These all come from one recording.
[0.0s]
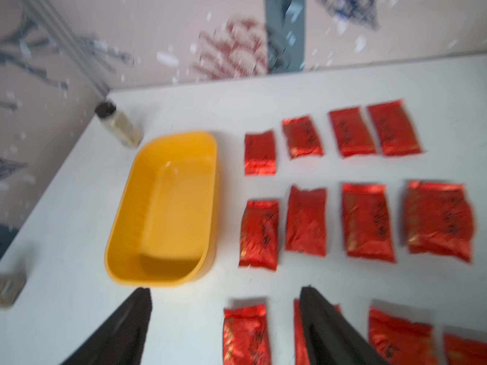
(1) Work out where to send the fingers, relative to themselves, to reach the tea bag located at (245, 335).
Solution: Right 2.6 centimeters; down 18.3 centimeters; forward 8.3 centimeters.
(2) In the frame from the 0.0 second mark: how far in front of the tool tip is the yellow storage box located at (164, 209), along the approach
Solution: 26.1 centimeters.
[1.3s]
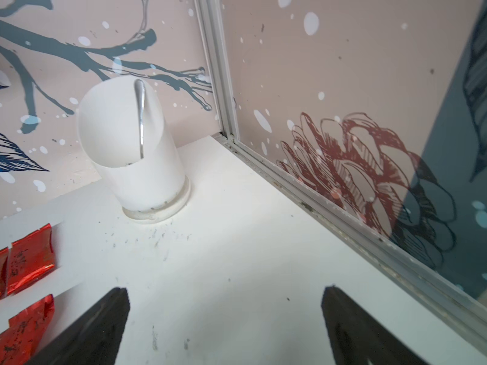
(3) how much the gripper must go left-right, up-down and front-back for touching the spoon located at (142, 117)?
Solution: Left 13.0 centimeters; up 2.7 centimeters; forward 26.4 centimeters.
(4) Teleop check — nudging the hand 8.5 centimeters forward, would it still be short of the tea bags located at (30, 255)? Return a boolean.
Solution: True
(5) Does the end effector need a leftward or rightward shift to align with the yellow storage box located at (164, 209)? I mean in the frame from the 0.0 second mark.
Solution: Left.
